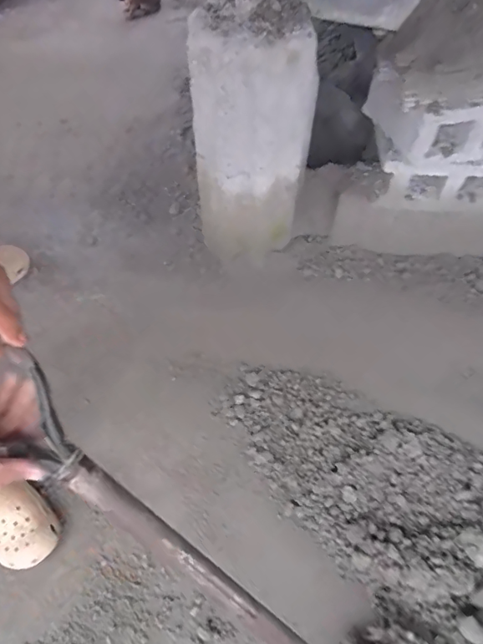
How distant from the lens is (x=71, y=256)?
1231mm

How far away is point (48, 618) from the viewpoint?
0.822m

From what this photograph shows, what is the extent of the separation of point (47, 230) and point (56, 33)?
49.76 inches

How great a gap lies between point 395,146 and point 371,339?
452mm

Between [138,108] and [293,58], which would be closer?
[293,58]

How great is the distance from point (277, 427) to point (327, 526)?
204 mm

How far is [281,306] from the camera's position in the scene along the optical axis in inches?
47.65

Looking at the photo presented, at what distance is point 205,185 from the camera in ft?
3.405

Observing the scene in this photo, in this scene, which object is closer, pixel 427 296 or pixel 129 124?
pixel 427 296

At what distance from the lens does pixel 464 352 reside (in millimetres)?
1132

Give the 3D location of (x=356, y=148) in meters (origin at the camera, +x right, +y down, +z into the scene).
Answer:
(0.317, -0.481, 1.354)

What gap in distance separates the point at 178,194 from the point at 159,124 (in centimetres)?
38.7

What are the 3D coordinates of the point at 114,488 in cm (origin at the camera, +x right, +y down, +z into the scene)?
(-13.7, 17.9, 52.5)

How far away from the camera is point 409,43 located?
31.84 inches

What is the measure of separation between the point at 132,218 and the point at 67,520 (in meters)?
0.775

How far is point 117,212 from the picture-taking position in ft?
4.398

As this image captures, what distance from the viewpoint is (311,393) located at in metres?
1.034

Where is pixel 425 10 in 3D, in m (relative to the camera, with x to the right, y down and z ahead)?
(0.287, -0.487, 0.764)

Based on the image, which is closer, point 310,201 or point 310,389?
point 310,389

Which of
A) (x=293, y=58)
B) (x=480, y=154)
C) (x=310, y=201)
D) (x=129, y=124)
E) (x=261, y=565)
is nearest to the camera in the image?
(x=293, y=58)

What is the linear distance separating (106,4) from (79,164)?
108.3 centimetres

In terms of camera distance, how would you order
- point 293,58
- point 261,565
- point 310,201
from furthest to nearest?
point 310,201, point 261,565, point 293,58

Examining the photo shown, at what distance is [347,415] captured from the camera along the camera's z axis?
1.008 metres
